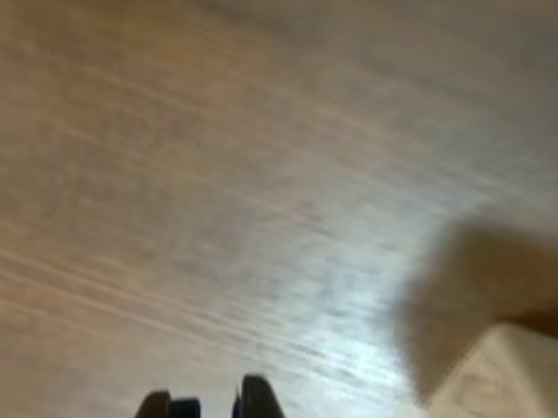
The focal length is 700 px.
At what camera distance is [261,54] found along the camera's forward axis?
0.373 ft

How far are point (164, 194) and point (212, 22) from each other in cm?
3.3

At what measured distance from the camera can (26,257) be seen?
0.129 meters

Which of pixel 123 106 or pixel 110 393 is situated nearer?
pixel 123 106

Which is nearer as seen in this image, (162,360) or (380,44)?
(380,44)

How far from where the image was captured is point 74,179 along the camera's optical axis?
0.121m

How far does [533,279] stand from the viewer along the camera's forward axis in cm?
14.7

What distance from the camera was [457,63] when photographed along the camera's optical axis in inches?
4.70

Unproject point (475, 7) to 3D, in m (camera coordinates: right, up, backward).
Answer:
(0.031, 0.032, -0.114)

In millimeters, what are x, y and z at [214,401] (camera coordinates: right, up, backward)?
(-15, -42, -156)

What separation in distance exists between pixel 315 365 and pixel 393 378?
0.058ft

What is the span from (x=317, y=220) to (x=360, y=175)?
0.47 inches

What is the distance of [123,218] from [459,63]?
0.211 feet

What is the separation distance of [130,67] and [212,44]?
1.4cm

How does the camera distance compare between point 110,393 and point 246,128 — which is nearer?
point 246,128

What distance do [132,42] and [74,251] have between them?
0.142 ft

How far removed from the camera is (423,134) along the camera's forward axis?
0.412 feet

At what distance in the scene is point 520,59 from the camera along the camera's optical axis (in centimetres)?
12.0

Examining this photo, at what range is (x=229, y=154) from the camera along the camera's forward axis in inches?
4.84

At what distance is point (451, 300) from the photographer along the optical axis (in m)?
0.148

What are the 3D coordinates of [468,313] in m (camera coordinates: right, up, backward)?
(0.038, -0.021, -0.150)
